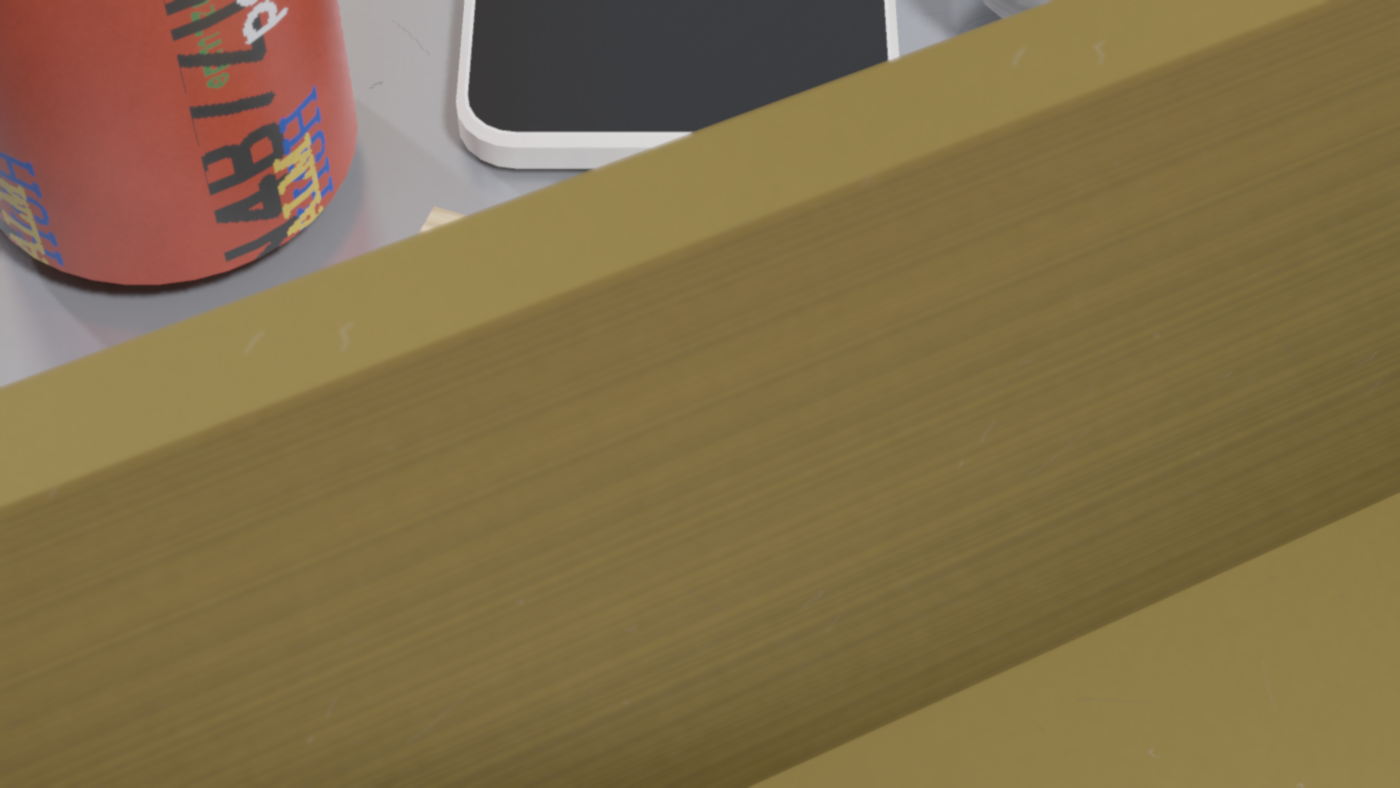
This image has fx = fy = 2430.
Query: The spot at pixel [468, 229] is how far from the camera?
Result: approx. 23.5 centimetres
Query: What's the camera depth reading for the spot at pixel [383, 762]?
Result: approx. 27.9 centimetres
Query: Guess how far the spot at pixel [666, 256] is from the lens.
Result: approx. 23.3 centimetres
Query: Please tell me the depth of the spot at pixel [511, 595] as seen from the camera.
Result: approx. 26.5 centimetres
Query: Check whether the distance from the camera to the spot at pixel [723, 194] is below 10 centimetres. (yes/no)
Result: no
